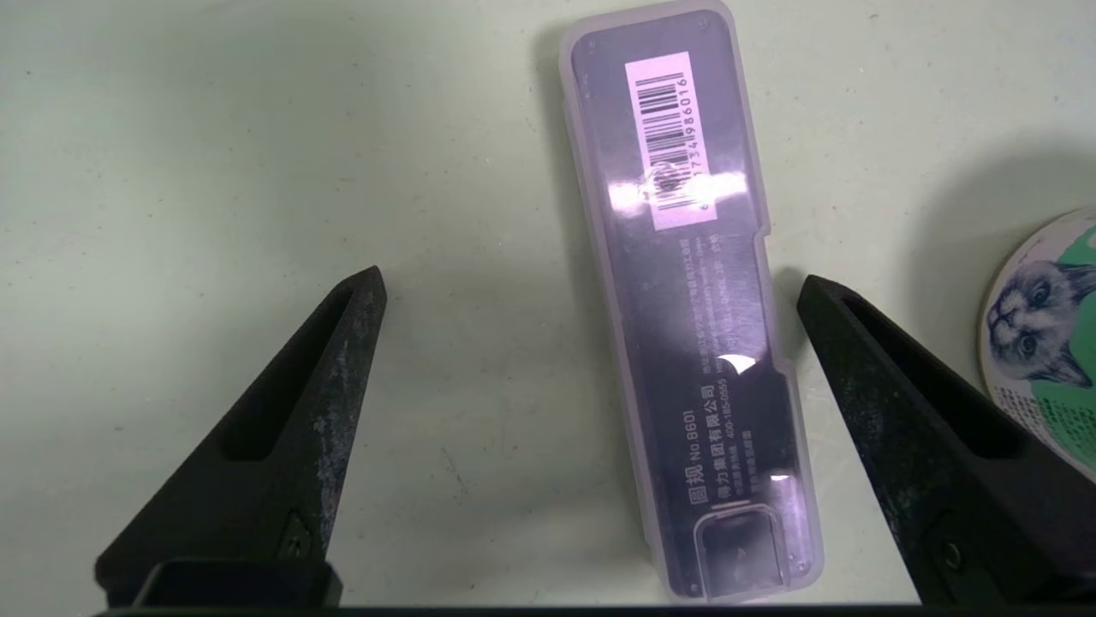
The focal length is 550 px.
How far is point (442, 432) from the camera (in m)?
0.130
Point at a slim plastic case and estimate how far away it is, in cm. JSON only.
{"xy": [648, 58], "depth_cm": 11.0}
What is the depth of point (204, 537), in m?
0.063
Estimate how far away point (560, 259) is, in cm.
12.7
